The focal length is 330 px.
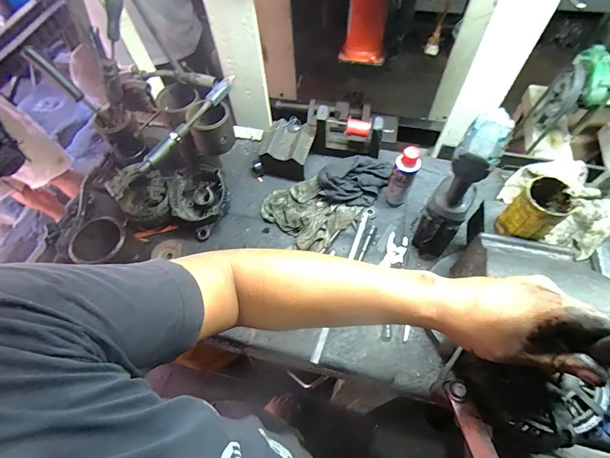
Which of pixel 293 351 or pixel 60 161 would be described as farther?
pixel 60 161

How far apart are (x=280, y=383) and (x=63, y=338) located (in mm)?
1242

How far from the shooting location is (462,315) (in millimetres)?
301

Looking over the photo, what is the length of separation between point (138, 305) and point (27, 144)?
129.3 centimetres

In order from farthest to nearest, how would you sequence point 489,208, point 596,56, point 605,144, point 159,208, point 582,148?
point 582,148 → point 605,144 → point 596,56 → point 159,208 → point 489,208

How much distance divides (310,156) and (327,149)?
49 mm

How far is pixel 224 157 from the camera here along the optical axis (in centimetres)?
89.7

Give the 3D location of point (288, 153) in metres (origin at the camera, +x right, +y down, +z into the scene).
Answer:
(-0.040, -0.185, 0.813)

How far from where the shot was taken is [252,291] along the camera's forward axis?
357 millimetres

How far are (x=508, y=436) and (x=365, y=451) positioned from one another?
43.71 inches

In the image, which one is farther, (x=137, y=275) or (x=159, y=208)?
(x=159, y=208)

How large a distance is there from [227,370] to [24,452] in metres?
1.221

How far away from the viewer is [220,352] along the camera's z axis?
1132 mm

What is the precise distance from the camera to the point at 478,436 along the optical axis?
0.317 meters

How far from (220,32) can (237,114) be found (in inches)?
9.99

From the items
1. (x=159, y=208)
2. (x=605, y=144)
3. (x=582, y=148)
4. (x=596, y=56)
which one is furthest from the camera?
(x=582, y=148)

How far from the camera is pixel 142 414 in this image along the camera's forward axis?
8.94 inches

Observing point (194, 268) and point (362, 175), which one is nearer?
point (194, 268)

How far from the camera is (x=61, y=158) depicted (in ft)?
4.087

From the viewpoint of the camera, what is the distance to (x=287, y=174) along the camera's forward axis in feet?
2.809

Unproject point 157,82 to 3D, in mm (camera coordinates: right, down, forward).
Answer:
(-325, -323, 726)

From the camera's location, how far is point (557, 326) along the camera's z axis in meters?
0.266

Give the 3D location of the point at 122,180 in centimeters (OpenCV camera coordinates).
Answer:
(-40.2, -10.7, 72.6)
